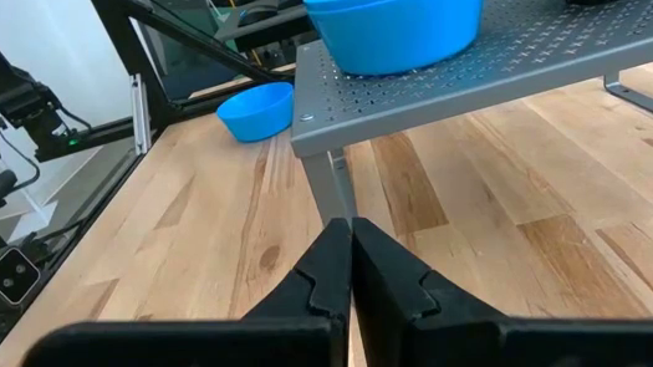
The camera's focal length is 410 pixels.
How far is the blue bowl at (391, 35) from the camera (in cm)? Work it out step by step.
Physical span ≈ 9.7 cm
Edges: (327, 47), (481, 7)
Apparent span = √((481 − 327)² + (47 − 7)²) = 159 px
Distance from the camera = focal length × physical span ÷ apparent span = 410 × 9.7 ÷ 159 = 25.0 cm
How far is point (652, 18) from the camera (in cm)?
21.7
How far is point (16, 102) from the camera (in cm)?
72.3
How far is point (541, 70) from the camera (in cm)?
20.3
